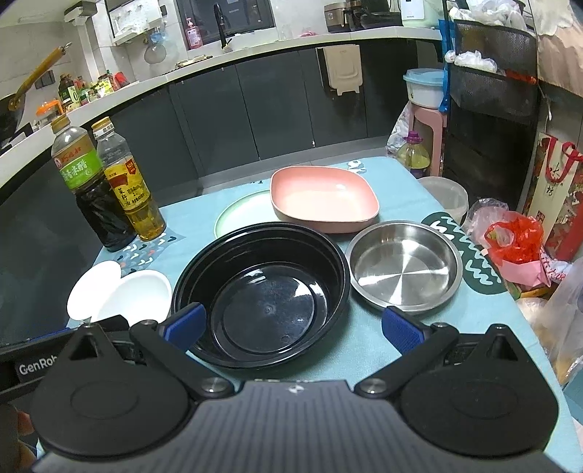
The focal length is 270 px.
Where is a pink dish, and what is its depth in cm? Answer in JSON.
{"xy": [324, 199], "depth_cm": 37.6}
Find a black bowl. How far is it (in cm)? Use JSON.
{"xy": [272, 286], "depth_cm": 28.2}
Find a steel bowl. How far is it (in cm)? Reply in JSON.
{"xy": [403, 265], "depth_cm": 27.1}
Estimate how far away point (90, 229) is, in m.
0.52
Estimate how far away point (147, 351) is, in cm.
6.8
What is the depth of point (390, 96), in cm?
131.3
